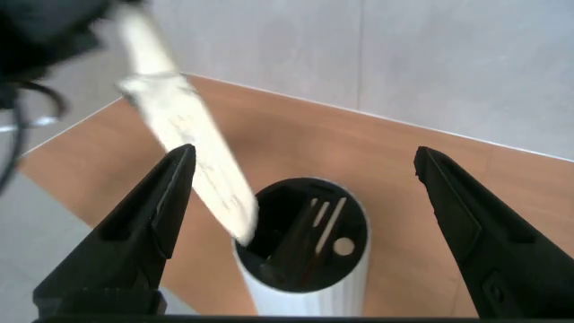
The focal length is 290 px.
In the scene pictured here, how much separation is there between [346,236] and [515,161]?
51.3cm

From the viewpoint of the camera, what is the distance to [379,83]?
68.7cm

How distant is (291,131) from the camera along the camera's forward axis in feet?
2.593

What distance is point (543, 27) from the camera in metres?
0.462

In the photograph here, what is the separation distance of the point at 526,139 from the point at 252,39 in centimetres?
68.9

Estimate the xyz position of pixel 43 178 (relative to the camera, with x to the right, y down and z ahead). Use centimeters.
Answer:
(-66.2, 5.0, 79.5)

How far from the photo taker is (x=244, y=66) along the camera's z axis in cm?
91.0

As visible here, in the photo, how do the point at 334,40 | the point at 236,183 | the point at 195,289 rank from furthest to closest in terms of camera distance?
the point at 334,40 → the point at 195,289 → the point at 236,183

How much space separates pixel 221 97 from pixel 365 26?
51.8 centimetres

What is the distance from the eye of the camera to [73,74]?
890 millimetres

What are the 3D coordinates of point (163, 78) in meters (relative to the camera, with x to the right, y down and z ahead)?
(-0.085, -0.057, 0.203)

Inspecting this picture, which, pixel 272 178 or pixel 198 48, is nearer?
pixel 272 178

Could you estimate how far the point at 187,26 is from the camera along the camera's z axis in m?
0.938

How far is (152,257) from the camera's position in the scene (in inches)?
3.41

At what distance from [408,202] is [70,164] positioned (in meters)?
0.885

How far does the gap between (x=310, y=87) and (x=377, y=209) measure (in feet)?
1.316

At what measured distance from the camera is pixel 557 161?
58.4 cm

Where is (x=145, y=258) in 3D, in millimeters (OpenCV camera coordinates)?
(-39, 28, 82)

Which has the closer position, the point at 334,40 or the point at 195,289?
the point at 195,289

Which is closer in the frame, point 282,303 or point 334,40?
point 282,303

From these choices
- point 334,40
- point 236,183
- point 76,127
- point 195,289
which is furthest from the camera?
point 76,127

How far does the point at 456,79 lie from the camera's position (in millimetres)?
585

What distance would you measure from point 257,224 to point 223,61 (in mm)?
752
